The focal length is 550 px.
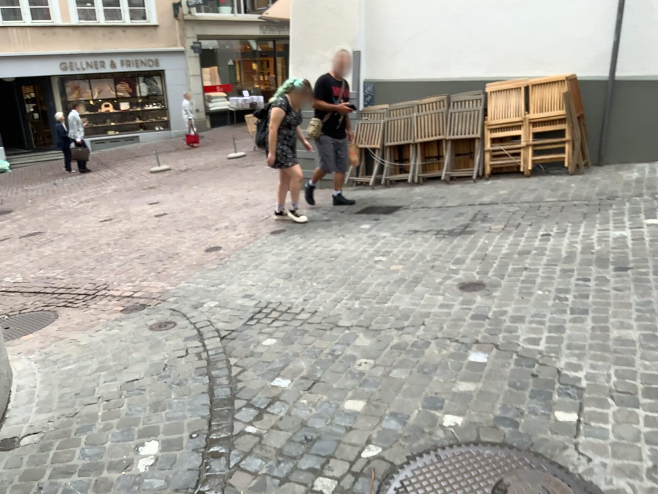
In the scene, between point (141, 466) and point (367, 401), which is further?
point (367, 401)

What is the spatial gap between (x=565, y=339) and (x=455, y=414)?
863 millimetres

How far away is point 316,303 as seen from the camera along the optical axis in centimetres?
378

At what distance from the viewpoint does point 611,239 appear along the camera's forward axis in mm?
4051

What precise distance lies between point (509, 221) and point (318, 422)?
3.23 meters

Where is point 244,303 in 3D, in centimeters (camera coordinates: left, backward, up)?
(57, -395, -40)

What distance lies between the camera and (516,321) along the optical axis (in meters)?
3.08

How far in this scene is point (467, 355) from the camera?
2801 mm

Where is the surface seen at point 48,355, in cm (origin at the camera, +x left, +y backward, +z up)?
(166, -333, -65)

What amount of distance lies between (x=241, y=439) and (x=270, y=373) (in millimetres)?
573

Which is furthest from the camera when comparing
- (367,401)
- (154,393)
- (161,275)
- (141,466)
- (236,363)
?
(161,275)

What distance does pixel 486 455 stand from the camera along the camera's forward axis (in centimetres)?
206

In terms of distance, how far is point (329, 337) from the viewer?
10.6 ft

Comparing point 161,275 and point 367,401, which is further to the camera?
point 161,275

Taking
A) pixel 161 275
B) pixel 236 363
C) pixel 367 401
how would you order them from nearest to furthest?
pixel 367 401 < pixel 236 363 < pixel 161 275

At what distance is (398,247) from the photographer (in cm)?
476

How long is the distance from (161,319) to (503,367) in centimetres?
232

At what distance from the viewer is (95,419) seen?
98.0 inches

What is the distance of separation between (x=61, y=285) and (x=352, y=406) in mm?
3514

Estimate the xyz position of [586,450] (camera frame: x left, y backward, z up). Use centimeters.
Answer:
(-96, -202, -74)

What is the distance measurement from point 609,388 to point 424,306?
128 cm

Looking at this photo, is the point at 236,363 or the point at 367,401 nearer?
the point at 367,401

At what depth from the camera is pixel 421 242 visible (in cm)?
480
